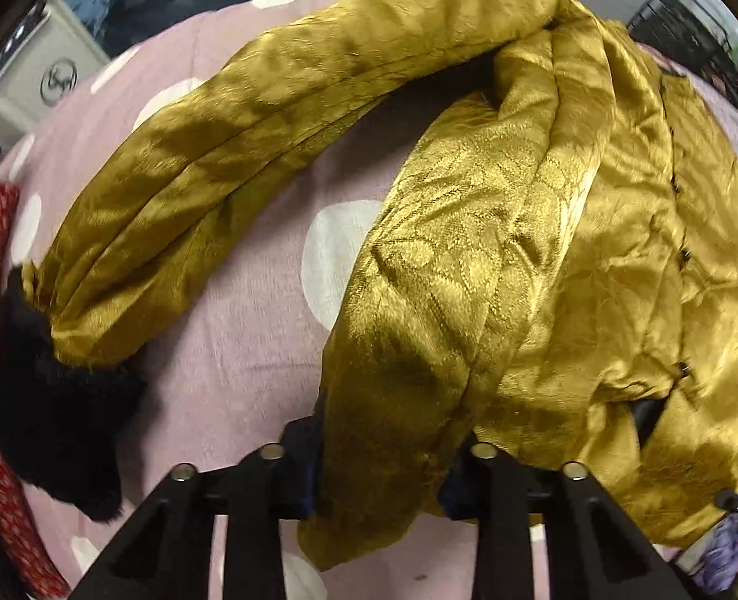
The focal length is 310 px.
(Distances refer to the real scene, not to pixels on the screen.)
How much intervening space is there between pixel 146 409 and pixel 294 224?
0.514 ft

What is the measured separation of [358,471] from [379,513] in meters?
0.017

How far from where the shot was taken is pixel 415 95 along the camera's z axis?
0.580 feet

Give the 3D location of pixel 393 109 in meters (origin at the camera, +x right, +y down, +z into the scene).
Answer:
(0.015, -0.125, 0.174)

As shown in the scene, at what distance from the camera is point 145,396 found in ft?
0.519

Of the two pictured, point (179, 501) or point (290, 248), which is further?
point (290, 248)

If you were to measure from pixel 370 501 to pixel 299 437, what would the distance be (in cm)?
3.0

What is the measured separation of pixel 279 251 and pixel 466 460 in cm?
13.5

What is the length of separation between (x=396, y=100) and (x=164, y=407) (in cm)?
25.0

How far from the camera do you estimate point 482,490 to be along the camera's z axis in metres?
0.065

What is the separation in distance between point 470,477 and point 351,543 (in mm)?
52

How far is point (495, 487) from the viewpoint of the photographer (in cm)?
6.1

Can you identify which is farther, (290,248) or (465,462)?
(290,248)

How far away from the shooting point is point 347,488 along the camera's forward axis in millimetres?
83

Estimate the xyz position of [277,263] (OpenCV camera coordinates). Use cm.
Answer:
(-4.9, -2.0, 16.0)

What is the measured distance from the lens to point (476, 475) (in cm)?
7.0

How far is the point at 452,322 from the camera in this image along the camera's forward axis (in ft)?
0.256

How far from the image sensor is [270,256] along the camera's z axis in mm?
160

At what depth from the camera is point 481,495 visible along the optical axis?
6.5cm

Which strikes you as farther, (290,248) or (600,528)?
(290,248)

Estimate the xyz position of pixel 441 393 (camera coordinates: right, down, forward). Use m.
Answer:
(0.019, 0.025, 0.077)
